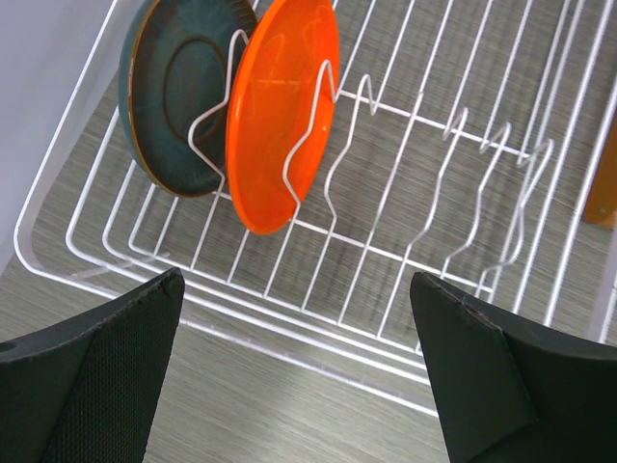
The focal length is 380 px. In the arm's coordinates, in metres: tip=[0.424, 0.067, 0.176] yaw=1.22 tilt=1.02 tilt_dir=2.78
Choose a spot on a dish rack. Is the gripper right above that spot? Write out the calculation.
Dish rack: at (311, 294)
Spot straight below the gripper: (300, 283)
Gap right in the image ≈ 0.009 m
Gap up in the image ≈ -0.010 m
Image right, in the arm's axes = (cos(yaw), sin(yaw)) = (cos(1.22), sin(1.22)) = (0.344, 0.939)
Image up, in the arm's axes = (-sin(yaw), cos(yaw)) = (-0.939, 0.344)
Move = gap right × image right + gap up × image up = 0.009 × (0.344, 0.939) + (-0.010) × (-0.939, 0.344) = (0.012, 0.005) m
Target = tip + move = (0.424, 0.067) + (0.012, 0.005) = (0.436, 0.072) m
Distance to move = √(0.012² + 0.005²) = 0.013 m
Lined up (within 0.02 m)? 0.013 < 0.02, so yes
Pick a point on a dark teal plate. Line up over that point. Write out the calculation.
Dark teal plate: at (176, 43)
Spot straight below the gripper: (300, 283)
Gap right in the image ≈ -0.071 m
Gap up in the image ≈ 0.136 m
Image right, in the arm's axes = (cos(yaw), sin(yaw)) = (cos(1.22), sin(1.22)) = (0.344, 0.939)
Image up, in the arm's axes = (-sin(yaw), cos(yaw)) = (-0.939, 0.344)
Move = gap right × image right + gap up × image up = -0.071 × (0.344, 0.939) + 0.136 × (-0.939, 0.344) = (-0.152, -0.020) m
Target = tip + move = (0.424, 0.067) + (-0.152, -0.020) = (0.272, 0.047) m
Distance to move = √((-0.152)² + (-0.020)²) = 0.153 m
Lined up to begin with (within 0.02 m)? 0.153 ≥ 0.02, so no
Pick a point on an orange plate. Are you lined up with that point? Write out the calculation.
Orange plate: at (294, 38)
Spot straight below the gripper: (300, 283)
Gap right in the image ≈ -0.003 m
Gap up in the image ≈ 0.135 m
Image right, in the arm's axes = (cos(yaw), sin(yaw)) = (cos(1.22), sin(1.22)) = (0.344, 0.939)
Image up, in the arm's axes = (-sin(yaw), cos(yaw)) = (-0.939, 0.344)
Move = gap right × image right + gap up × image up = -0.003 × (0.344, 0.939) + 0.135 × (-0.939, 0.344) = (-0.128, 0.044) m
Target = tip + move = (0.424, 0.067) + (-0.128, 0.044) = (0.296, 0.111) m
Distance to move = √((-0.128)² + 0.044²) = 0.135 m
Lined up (within 0.02 m)? 0.135 ≥ 0.02, so no
